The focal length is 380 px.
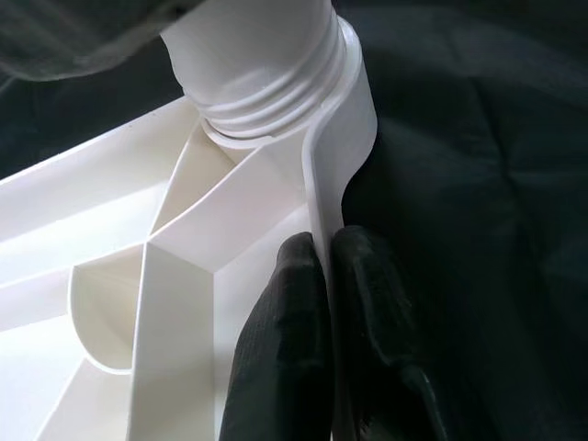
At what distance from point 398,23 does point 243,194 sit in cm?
9.2

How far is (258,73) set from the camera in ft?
0.31

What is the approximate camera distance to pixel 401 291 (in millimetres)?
63

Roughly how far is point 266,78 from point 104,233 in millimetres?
128

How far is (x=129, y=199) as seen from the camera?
18.5 cm

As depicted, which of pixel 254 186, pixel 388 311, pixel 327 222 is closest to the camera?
pixel 388 311

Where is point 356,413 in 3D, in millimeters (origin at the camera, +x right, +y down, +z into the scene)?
(11, 35, 67)

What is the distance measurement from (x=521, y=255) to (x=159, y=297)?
0.11 metres

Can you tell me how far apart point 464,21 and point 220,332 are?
0.14 m

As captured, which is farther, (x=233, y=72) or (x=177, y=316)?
(x=177, y=316)

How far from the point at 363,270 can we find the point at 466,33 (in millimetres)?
110

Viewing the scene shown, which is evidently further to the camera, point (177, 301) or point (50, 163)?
point (50, 163)

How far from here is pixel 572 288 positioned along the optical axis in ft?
0.30

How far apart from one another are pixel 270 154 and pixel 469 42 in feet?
0.27

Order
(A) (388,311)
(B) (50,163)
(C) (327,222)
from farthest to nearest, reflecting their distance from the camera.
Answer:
1. (B) (50,163)
2. (C) (327,222)
3. (A) (388,311)

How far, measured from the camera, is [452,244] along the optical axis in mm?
107

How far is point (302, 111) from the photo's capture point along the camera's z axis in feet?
0.34

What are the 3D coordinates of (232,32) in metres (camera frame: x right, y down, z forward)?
(-0.015, -0.042, 0.084)

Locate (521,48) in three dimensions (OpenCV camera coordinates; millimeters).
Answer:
(73, -56, 122)

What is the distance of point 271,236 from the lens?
0.444ft

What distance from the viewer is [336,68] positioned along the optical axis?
0.334ft

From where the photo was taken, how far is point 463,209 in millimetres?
110
